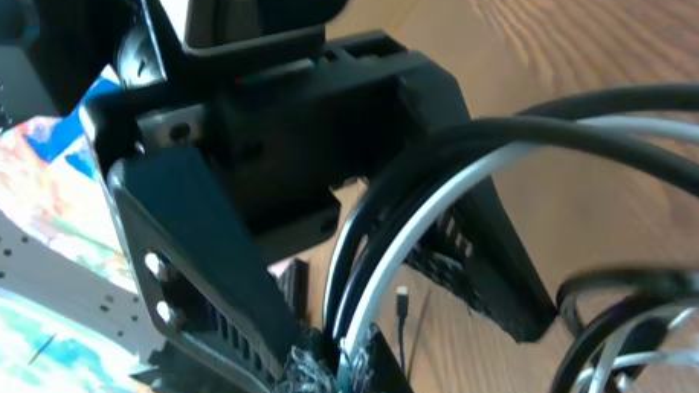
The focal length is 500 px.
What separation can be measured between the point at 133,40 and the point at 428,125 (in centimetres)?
11.3

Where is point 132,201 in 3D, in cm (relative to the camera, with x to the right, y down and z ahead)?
(-4.8, 0.1, 10.6)

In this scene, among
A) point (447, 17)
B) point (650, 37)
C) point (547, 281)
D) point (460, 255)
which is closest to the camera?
point (460, 255)

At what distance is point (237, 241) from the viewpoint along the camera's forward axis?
0.108 m

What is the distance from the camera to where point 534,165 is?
378 mm

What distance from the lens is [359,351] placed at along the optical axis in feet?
0.260

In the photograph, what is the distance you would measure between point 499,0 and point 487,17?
0.022m

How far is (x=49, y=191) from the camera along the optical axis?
1.114 m

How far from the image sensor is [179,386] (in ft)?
1.542

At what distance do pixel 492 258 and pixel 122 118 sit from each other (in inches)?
3.97

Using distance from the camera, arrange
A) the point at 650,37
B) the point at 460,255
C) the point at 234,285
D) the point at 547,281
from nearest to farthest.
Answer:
the point at 234,285 → the point at 460,255 → the point at 547,281 → the point at 650,37

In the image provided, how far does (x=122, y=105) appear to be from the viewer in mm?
124

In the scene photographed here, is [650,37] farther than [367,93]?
Yes

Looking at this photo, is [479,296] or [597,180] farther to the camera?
[597,180]

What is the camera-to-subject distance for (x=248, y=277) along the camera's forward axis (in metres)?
0.104

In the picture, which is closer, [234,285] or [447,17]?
[234,285]

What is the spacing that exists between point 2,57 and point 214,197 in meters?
0.125

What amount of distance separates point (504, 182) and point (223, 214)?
33.0 cm

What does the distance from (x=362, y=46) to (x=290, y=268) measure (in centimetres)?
56.9

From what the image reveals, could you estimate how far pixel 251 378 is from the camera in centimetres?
12.5

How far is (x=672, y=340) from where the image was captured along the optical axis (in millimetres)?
232

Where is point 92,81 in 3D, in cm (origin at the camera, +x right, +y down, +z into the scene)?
(-10.8, -4.9, 20.3)

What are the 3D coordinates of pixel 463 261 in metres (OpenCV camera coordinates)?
(0.032, 0.018, 0.139)
